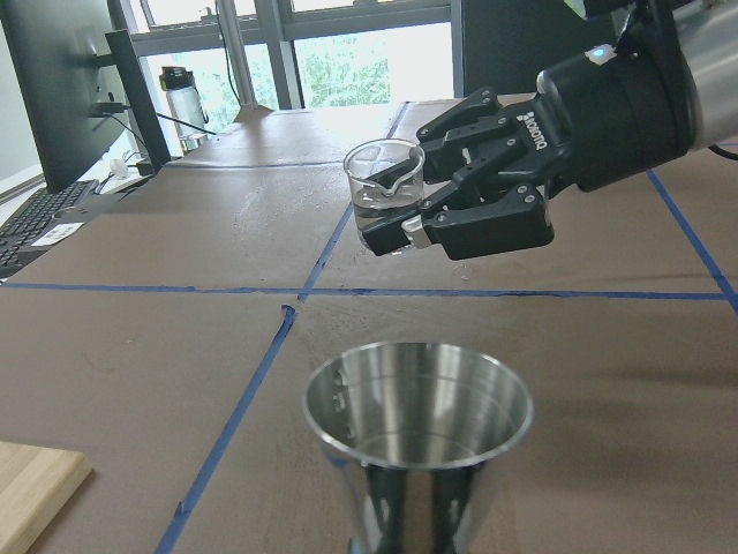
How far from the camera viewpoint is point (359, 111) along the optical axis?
1.19 meters

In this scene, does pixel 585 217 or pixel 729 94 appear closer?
pixel 729 94

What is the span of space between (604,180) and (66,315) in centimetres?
54.9

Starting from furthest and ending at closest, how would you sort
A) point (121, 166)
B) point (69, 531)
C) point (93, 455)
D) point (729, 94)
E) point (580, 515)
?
point (121, 166)
point (93, 455)
point (69, 531)
point (580, 515)
point (729, 94)

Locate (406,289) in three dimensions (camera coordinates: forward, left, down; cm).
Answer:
(54.7, -3.8, 0.9)

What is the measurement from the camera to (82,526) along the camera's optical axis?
0.34 meters

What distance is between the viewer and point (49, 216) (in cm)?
108.7

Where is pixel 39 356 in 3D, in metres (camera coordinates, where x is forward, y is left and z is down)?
(0.519, 0.320, 0.074)

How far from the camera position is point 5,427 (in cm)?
43.5

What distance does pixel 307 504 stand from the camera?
34.1cm

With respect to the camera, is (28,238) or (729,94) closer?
(729,94)

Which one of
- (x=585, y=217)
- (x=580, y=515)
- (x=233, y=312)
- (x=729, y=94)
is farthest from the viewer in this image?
(x=585, y=217)

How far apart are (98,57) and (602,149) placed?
1002 mm

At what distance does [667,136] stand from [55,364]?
1.723ft

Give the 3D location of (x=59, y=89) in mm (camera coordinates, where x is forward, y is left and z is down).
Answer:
(831, 482, -296)

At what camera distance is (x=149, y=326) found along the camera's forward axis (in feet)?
1.78

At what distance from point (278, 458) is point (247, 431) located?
0.132 feet

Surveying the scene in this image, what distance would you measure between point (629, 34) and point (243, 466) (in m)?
0.35

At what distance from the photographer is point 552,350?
1.442ft

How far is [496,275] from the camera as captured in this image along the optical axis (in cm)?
54.8

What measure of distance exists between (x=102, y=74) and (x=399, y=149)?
2.969 ft

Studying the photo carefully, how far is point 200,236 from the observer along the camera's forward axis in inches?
28.31

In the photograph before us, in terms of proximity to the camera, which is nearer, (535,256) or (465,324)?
(465,324)
